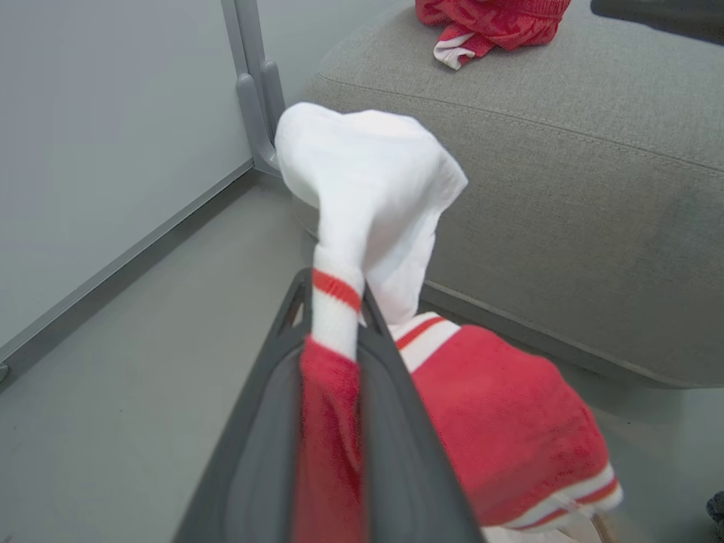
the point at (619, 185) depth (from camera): 31.9 centimetres.
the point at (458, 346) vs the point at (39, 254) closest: The point at (458, 346).
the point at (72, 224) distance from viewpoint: 45.5 centimetres.
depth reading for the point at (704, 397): 51.7 centimetres.
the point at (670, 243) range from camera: 32.1 centimetres.
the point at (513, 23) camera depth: 34.4 centimetres.
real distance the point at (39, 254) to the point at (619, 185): 65.0 centimetres.
